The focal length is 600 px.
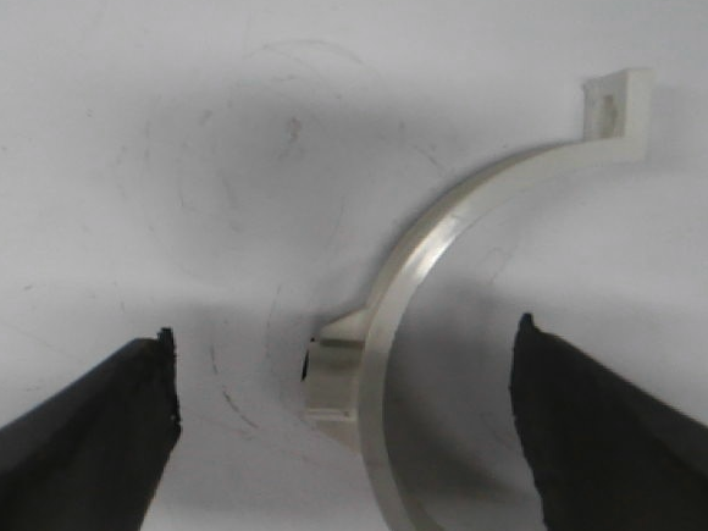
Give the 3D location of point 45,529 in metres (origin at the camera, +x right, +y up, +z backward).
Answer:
(-0.036, -0.031, -0.072)

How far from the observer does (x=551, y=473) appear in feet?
0.343

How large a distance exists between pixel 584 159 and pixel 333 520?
110 mm

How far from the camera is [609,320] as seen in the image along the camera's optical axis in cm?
15.8

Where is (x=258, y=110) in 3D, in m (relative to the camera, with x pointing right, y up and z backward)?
(-0.024, 0.039, -0.148)

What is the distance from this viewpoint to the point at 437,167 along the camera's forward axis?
15.2cm

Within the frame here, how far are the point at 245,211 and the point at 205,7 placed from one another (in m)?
0.051

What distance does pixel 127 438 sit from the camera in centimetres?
9.5

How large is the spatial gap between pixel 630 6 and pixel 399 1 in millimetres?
58

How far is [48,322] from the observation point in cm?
15.0

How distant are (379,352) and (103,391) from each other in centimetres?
6.5

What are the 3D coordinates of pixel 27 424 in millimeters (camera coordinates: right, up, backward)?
(-44, -21, -81)

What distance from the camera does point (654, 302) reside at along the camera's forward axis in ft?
0.520

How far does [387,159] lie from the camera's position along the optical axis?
0.151 m

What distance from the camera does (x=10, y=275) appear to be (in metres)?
0.149

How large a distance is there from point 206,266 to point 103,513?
7.3 centimetres

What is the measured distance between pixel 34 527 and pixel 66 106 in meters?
0.108

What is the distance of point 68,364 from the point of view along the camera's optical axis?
5.97 inches
